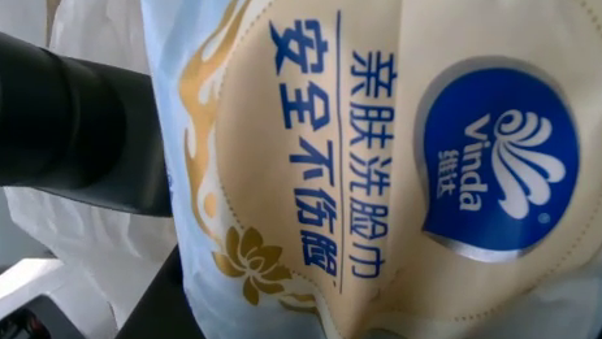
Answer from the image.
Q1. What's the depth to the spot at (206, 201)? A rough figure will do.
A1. About 6 centimeters

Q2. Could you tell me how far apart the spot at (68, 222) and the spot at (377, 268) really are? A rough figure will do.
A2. About 13 centimeters

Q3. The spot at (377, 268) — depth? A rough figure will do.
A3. About 6 centimeters

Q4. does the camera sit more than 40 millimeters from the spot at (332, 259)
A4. Yes

